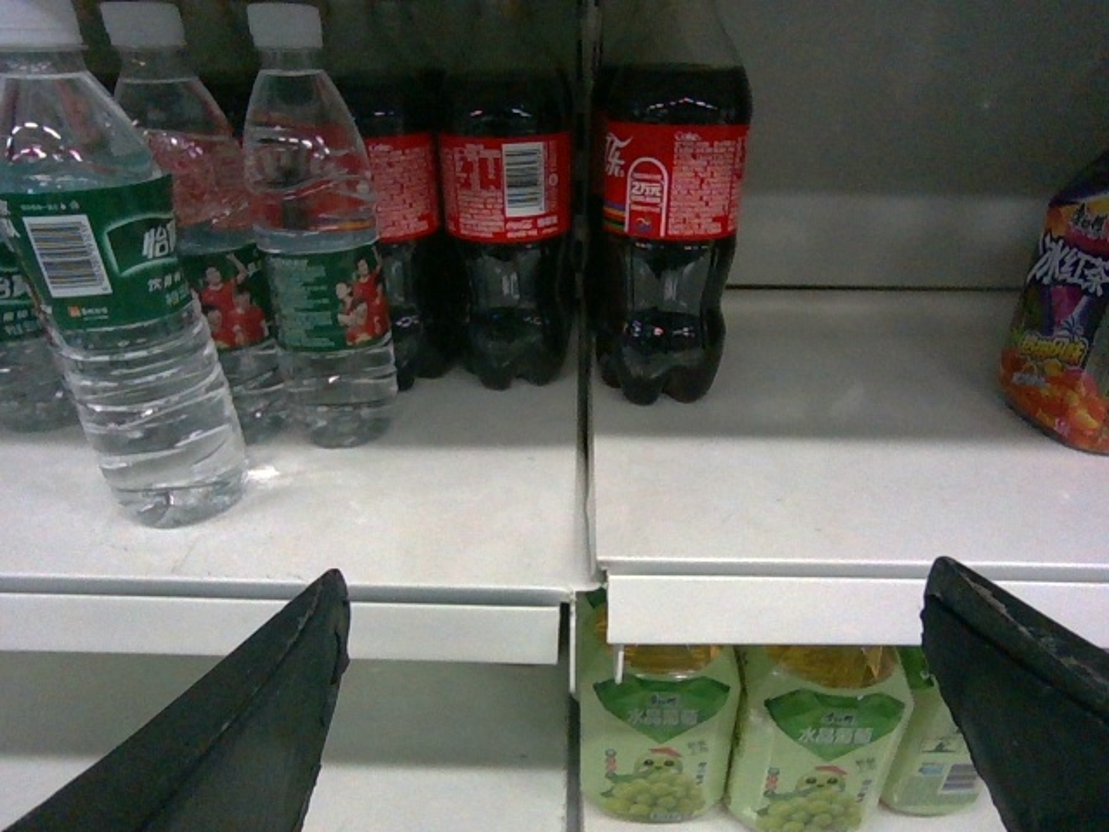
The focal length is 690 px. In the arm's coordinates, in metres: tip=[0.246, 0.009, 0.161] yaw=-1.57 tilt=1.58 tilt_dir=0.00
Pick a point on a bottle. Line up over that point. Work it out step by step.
Bottle: at (87, 200)
Where the gripper would land: below the picture
Gap right in the picture ≈ -0.194 m
Gap up in the picture ≈ 0.187 m
Picture right, in the arm's axes = (cos(yaw), sin(yaw)) = (cos(-1.57), sin(-1.57)) = (0.001, -1.000)
Picture up, in the arm's axes = (-sin(yaw), cos(yaw)) = (1.000, 0.001)
Move = gap right × picture right + gap up × picture up = -0.194 × (0.001, -1.000) + 0.187 × (1.000, 0.001) = (0.187, 0.194) m
New position = tip + move = (0.246, 0.009) + (0.187, 0.194) = (0.433, 0.203) m
Distance to move = √(0.187² + 0.194²) = 0.269 m
Already lined up (within 0.02 m)? 0.269 ≥ 0.02, so no
